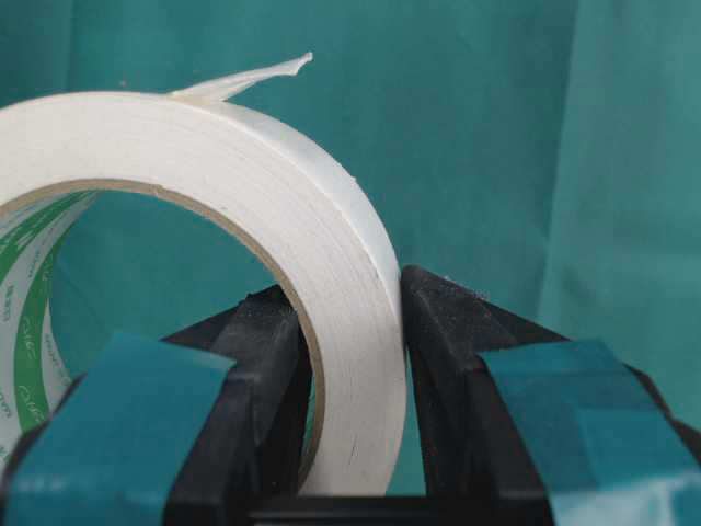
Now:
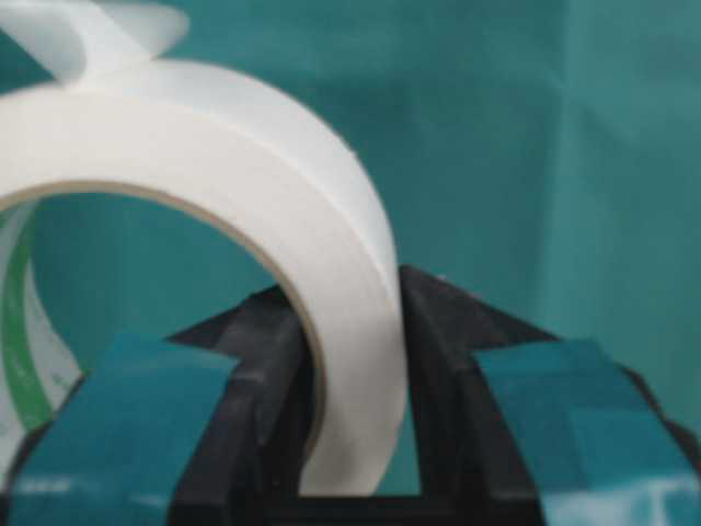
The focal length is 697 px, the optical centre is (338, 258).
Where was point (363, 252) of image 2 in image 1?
moved
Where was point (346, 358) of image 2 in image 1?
moved
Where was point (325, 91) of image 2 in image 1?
hidden
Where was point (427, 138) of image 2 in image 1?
hidden
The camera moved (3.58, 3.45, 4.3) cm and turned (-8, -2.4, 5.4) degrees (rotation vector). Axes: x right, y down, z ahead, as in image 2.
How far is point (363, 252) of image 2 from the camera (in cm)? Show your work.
In image 1: it moved, so can't triangulate
Estimated depth ~ 12.2 cm
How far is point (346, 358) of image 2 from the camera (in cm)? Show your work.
In image 1: it moved, so can't triangulate
Estimated depth ~ 13.0 cm
